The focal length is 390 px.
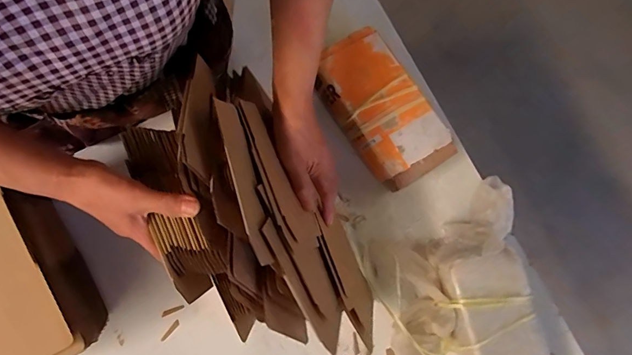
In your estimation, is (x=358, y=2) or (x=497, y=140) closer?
(x=358, y=2)

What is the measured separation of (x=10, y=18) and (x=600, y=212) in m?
1.549

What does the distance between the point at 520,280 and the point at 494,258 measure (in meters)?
0.042

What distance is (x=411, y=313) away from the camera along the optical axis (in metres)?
0.610

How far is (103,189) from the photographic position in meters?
0.351

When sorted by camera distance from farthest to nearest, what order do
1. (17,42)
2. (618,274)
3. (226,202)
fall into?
(618,274)
(226,202)
(17,42)

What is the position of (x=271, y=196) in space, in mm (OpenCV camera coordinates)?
(-46, 19, 394)

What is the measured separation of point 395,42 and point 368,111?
162mm

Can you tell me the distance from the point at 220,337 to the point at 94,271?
8.34 inches

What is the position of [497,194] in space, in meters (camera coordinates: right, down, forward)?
(0.272, 0.025, 0.625)

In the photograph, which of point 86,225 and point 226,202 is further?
point 86,225

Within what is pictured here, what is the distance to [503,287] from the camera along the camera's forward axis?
0.573 metres

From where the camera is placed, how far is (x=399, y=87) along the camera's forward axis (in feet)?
2.037

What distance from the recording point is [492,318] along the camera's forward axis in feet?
1.854

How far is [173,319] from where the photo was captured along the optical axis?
0.571 m

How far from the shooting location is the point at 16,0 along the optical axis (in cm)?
19.6

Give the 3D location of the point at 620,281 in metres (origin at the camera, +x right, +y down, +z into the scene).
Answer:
(1.007, 0.346, 1.420)

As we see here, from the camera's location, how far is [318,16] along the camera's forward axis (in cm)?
40.9

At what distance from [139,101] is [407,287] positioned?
476 mm

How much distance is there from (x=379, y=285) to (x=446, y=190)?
0.627 feet

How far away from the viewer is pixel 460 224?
62.7 centimetres

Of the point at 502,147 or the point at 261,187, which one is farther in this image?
the point at 502,147

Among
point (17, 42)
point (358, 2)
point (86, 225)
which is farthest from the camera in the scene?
point (358, 2)
